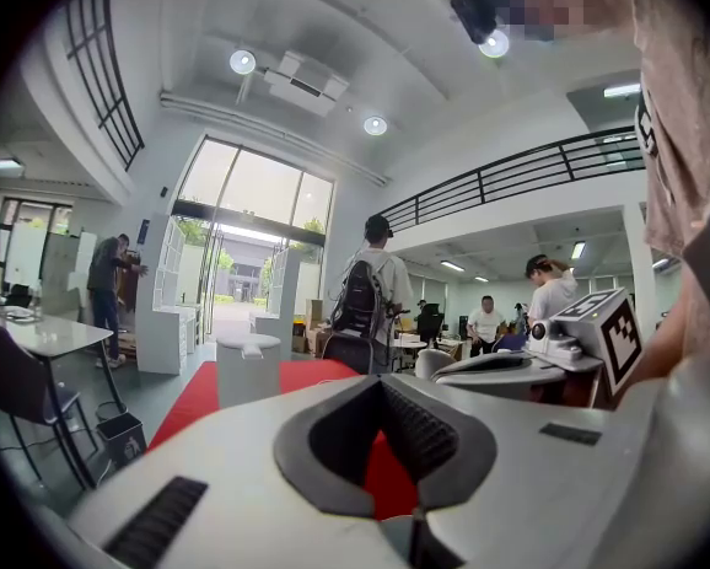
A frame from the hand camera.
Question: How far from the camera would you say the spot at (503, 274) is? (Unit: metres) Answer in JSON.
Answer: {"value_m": 5.14}

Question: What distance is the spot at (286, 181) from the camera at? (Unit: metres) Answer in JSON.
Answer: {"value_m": 3.75}

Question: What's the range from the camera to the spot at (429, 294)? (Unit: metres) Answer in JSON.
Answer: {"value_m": 6.31}

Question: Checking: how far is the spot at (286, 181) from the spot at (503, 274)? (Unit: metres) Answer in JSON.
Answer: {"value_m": 6.93}

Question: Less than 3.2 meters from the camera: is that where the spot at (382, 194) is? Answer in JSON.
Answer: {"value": false}

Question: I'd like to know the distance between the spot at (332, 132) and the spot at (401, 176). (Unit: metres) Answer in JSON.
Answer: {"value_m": 2.01}

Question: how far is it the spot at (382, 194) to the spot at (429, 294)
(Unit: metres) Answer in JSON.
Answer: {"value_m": 3.76}

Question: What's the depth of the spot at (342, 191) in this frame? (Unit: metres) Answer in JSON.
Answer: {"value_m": 4.26}

